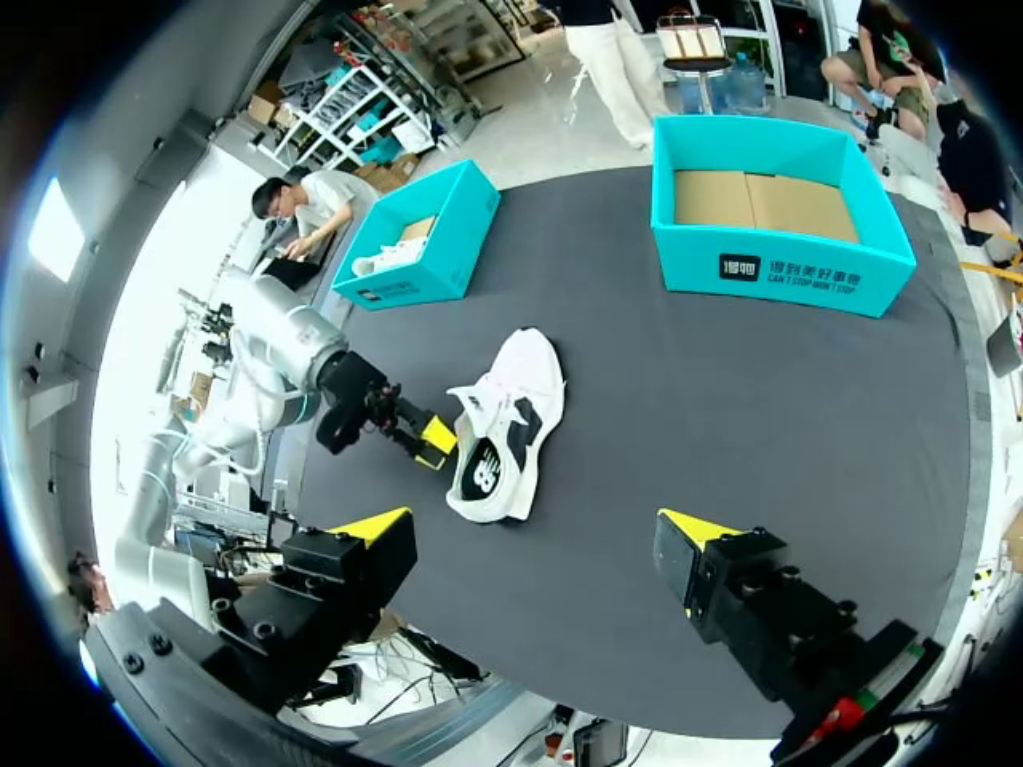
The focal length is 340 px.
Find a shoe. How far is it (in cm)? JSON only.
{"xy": [504, 424], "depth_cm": 42.2}
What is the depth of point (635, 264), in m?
0.50
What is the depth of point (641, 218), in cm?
52.3
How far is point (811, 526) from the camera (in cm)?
29.0
